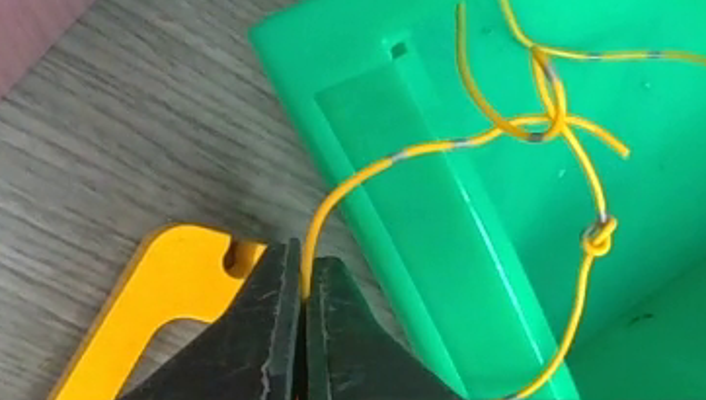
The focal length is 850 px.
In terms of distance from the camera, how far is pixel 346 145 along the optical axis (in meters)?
0.15

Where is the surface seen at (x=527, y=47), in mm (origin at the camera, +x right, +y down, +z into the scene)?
(40, -36, 197)

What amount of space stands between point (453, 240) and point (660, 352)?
0.07m

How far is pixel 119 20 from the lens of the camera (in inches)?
6.61

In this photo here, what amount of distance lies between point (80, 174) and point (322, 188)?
0.171ft

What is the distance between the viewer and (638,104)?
0.704 feet

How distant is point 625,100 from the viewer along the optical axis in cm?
21.3

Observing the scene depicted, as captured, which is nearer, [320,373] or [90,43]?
[320,373]

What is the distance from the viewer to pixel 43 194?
16.8 centimetres

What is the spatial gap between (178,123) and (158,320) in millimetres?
42

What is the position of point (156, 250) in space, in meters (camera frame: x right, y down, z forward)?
(-0.038, 0.010, 0.161)

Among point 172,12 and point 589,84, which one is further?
point 589,84

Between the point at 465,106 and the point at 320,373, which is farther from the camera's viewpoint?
the point at 465,106

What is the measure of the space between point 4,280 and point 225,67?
0.06 m

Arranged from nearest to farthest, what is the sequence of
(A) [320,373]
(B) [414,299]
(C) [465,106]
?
1. (A) [320,373]
2. (B) [414,299]
3. (C) [465,106]

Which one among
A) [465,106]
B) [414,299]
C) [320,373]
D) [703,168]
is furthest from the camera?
[703,168]

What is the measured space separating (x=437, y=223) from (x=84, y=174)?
7.2cm

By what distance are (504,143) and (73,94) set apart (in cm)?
9.9

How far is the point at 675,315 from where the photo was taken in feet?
0.69

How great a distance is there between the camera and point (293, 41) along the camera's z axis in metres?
0.14

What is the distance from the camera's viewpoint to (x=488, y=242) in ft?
0.50

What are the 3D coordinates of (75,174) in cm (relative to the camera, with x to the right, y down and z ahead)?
(-5.7, -0.5, 16.9)

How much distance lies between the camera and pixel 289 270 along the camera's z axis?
128mm
